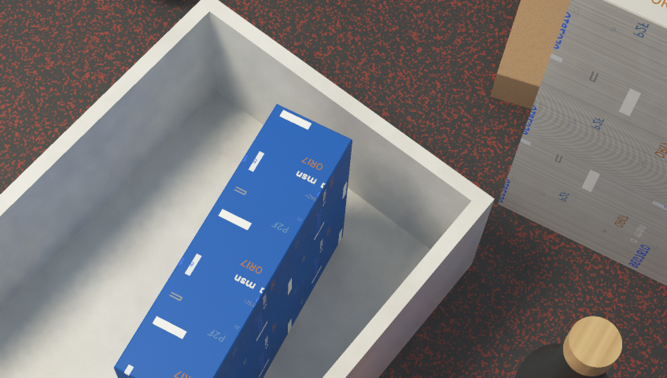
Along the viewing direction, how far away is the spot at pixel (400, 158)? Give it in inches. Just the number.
35.5
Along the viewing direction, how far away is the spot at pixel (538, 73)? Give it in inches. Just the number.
40.0
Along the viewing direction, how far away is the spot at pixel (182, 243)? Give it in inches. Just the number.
38.6
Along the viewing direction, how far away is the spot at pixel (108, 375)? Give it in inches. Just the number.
36.8
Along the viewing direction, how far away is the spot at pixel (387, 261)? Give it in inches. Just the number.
38.6
